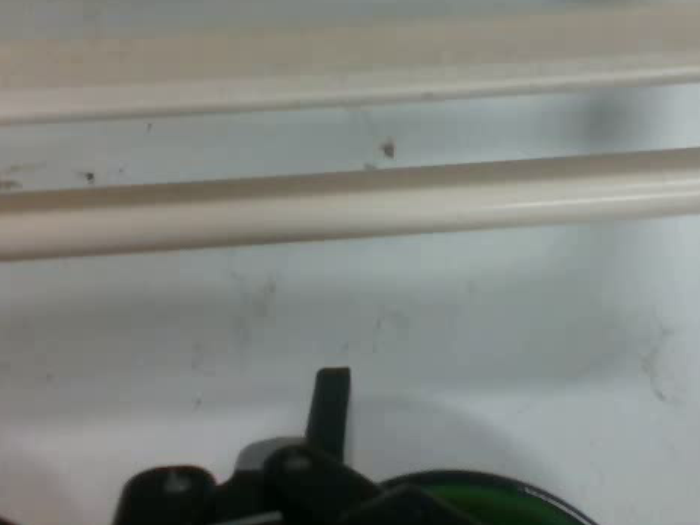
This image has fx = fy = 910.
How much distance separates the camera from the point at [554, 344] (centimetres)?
approximately 38.4 cm

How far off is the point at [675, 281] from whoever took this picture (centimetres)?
approximately 39.0 cm

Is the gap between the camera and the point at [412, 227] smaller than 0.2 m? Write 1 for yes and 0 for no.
0

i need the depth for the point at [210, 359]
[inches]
approximately 15.2 in

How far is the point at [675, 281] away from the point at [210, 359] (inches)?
approximately 7.9 in

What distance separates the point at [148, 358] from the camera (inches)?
approximately 15.2 in

